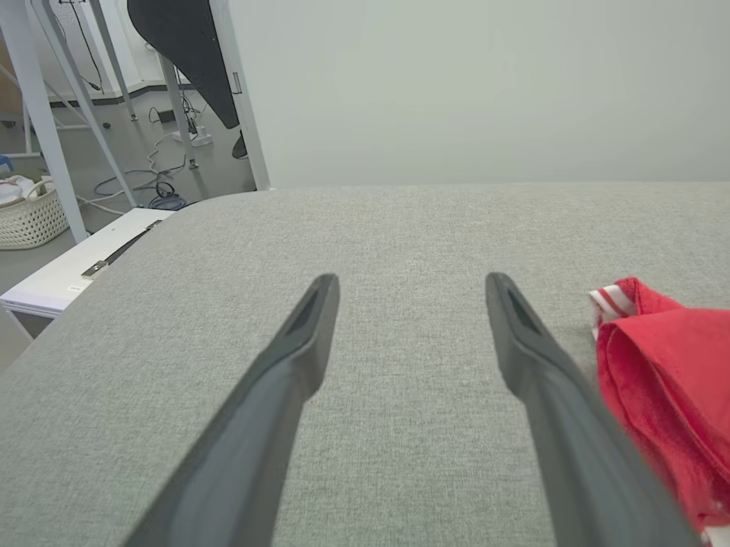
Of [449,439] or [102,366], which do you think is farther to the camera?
[102,366]

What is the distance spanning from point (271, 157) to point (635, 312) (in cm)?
66.5

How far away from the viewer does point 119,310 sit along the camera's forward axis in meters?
0.32

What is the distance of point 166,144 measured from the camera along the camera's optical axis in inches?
71.16

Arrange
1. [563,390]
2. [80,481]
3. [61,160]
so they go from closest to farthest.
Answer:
[563,390] → [80,481] → [61,160]

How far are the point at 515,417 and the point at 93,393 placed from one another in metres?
0.27

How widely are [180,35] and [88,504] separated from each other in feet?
4.16

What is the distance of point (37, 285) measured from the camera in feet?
2.26

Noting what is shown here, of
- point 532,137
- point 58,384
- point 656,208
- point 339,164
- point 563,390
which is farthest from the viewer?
point 339,164

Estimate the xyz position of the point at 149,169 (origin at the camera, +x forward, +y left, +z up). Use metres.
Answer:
(1.557, 0.881, 0.431)

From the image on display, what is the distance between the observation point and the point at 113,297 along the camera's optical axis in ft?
1.11

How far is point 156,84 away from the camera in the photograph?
2.59 metres

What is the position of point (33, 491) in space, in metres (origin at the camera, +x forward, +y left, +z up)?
(0.204, 0.178, -0.117)

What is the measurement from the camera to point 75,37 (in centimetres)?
207.4

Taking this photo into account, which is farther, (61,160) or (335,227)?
(61,160)

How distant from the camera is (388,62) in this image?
586 mm

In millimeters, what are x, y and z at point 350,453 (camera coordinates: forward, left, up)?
(202, 8, -96)

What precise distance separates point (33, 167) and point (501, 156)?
1891mm

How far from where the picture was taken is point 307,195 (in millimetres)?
462

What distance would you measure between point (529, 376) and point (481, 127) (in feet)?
2.12

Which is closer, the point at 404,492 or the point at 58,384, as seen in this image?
the point at 404,492

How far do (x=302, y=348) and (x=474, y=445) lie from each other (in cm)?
15.6

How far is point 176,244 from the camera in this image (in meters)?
0.40
